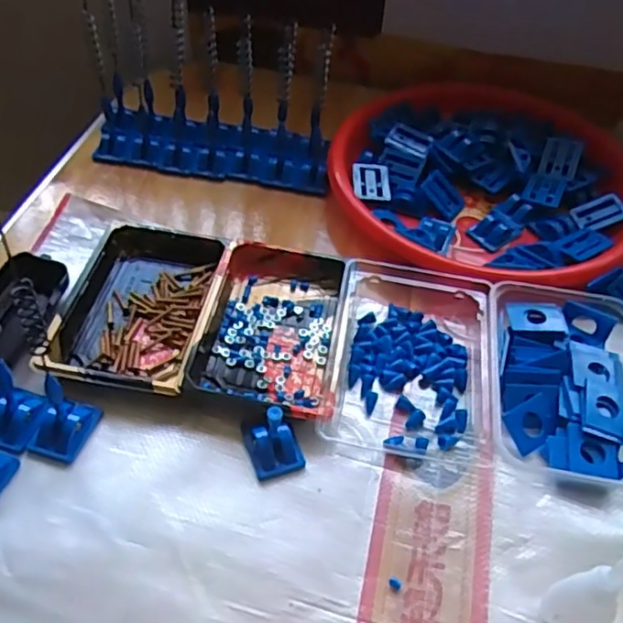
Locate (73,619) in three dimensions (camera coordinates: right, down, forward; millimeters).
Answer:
(-134, 174, 361)

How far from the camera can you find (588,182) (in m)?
0.63

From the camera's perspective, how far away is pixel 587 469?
43.5 centimetres

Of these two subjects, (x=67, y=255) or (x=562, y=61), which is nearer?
(x=67, y=255)

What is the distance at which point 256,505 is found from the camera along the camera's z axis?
0.41 metres

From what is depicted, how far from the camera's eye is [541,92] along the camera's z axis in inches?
28.80

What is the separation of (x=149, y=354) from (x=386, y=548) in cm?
22.5

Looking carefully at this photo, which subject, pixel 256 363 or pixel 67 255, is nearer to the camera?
pixel 256 363

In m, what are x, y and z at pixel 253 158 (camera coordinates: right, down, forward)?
(-0.059, -0.157, 0.653)

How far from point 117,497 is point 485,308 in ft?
1.00

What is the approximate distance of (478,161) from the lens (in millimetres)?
654

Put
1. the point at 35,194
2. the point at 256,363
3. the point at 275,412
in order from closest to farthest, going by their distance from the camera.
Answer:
the point at 275,412 < the point at 256,363 < the point at 35,194

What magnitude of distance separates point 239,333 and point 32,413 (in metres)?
0.16

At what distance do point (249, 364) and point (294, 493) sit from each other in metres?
0.11

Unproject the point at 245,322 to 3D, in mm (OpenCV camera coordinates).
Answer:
(-53, 9, 512)

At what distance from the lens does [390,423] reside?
1.521 feet

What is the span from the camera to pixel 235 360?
0.49 meters

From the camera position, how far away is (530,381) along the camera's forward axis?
47.0 cm

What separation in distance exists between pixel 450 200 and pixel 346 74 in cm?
26.9

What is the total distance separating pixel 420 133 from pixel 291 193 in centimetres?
15.2

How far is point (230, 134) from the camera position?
2.182ft

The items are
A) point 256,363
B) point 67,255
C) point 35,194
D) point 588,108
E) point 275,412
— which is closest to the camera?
point 275,412

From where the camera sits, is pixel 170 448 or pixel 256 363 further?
pixel 256 363
